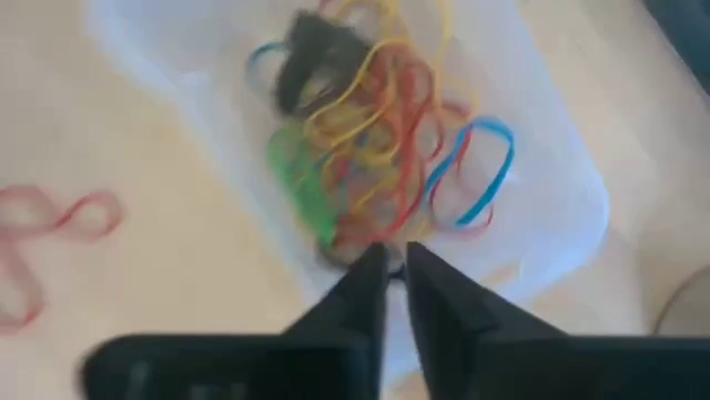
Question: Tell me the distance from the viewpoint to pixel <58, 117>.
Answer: about 20.4 centimetres

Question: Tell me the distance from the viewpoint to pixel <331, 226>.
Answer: about 22.5 centimetres

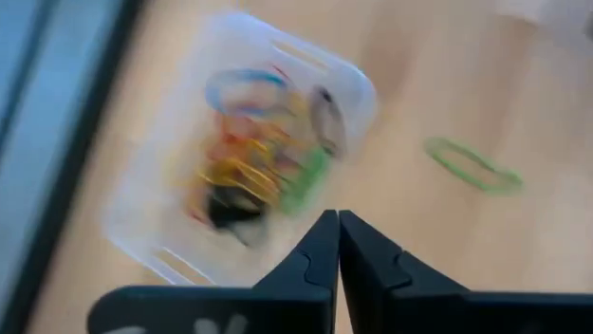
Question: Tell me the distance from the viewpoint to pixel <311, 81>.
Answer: about 29.1 centimetres

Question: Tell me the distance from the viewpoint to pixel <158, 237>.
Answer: about 30.3 centimetres

